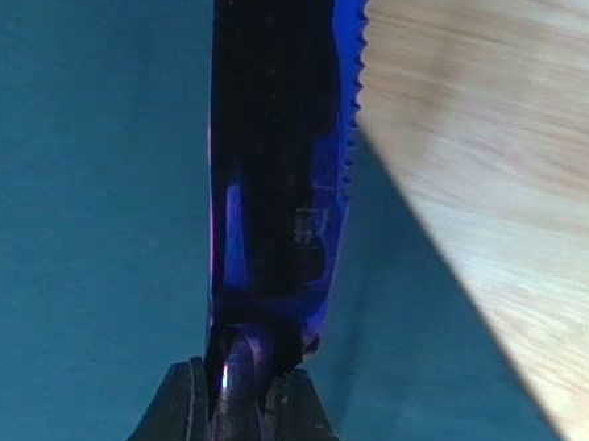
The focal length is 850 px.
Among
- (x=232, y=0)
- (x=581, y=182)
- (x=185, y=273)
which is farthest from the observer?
(x=185, y=273)

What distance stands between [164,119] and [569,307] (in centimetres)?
8.7

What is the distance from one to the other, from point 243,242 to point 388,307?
6.1 centimetres

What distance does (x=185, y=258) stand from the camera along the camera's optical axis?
179 mm

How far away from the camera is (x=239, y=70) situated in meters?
0.113

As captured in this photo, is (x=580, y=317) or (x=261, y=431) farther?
(x=580, y=317)

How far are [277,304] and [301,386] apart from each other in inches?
0.51

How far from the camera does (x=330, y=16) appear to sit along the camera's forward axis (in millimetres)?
110

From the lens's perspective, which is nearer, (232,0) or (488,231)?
(232,0)

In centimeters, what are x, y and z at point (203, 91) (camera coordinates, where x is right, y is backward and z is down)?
(-1.7, -15.6, -2.3)

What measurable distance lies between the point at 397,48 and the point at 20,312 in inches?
4.27

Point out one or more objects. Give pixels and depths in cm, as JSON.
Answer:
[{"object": "blue serrated knife", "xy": [287, 74], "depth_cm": 11.3}]

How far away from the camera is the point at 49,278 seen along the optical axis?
7.41 inches

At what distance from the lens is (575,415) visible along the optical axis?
0.612 ft

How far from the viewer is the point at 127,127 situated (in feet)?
0.534

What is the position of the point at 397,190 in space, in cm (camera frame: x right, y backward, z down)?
(1.9, -16.1, -0.5)

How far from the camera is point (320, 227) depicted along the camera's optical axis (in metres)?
0.124

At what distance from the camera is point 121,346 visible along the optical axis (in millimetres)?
198
